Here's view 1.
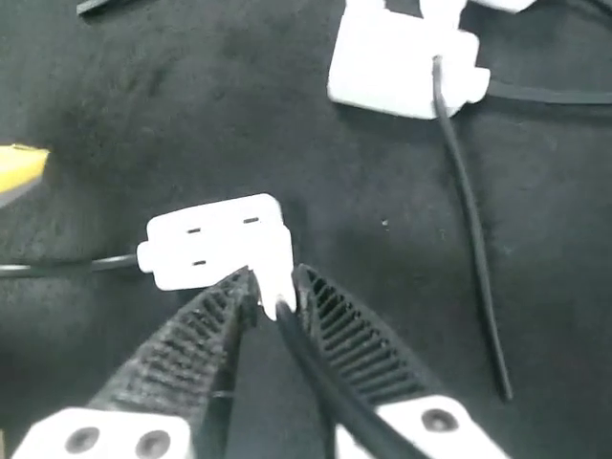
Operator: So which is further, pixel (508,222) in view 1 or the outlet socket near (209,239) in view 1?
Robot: pixel (508,222) in view 1
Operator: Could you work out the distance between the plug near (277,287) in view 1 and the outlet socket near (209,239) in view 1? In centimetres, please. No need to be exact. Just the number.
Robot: 3
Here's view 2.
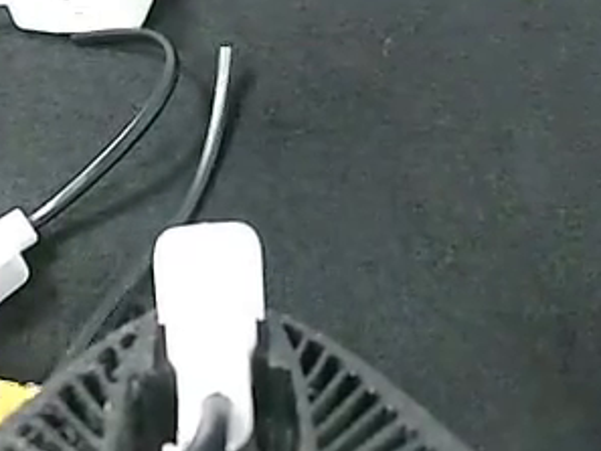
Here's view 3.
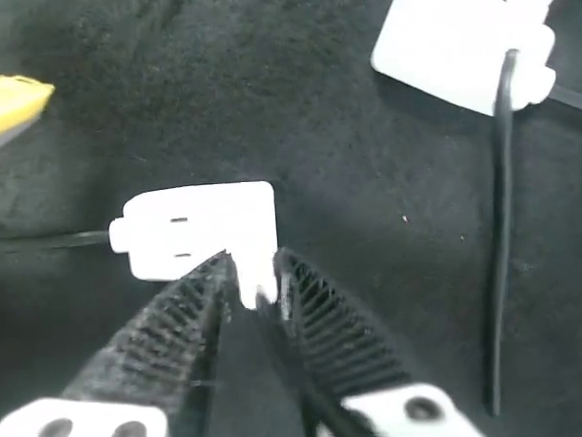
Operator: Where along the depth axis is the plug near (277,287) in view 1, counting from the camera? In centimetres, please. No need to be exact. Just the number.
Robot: 13
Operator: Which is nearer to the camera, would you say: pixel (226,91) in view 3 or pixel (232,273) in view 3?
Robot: pixel (232,273) in view 3
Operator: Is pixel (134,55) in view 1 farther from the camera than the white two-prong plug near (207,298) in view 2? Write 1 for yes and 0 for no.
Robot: 1
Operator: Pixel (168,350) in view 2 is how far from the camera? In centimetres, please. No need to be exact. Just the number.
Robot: 12
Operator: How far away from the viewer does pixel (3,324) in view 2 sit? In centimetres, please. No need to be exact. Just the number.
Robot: 26
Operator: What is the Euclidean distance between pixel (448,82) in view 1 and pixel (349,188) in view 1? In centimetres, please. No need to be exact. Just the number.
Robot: 5
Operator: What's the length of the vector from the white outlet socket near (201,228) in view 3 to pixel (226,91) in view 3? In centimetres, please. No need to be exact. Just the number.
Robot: 5
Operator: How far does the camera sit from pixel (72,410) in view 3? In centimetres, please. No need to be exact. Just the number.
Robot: 8
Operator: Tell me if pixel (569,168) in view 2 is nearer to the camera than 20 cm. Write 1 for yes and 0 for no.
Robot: 0
